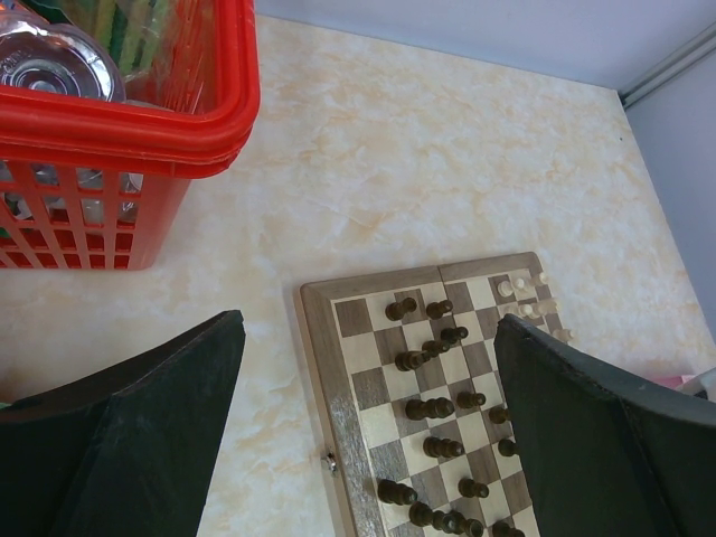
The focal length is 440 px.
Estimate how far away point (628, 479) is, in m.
0.072
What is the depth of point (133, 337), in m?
0.328
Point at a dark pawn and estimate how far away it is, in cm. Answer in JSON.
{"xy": [441, 407], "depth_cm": 33.4}
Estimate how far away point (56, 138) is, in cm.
12.7
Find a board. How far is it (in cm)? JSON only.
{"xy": [354, 344], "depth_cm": 37.4}
